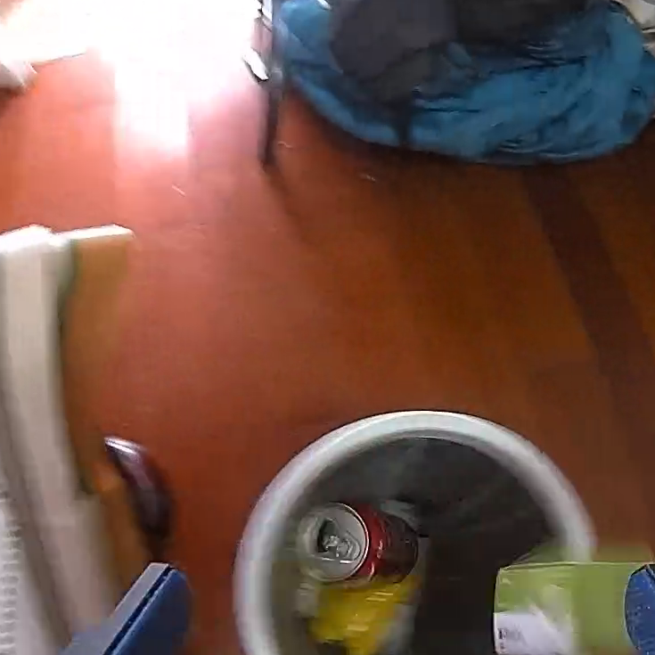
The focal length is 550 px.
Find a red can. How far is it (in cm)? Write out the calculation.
Position in the image: (343, 543)
Opposite edges: (356, 583), (359, 503)
Apparent span = √((359 - 356)² + (583 - 503)²) = 80 px
True span ≈ 6.4 cm
Distance = focal length · true span / apparent span = 550 · 6.4 / 80 = 44.0 cm
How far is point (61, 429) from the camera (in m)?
0.220
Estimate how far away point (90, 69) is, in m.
0.706
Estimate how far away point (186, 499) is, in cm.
57.6
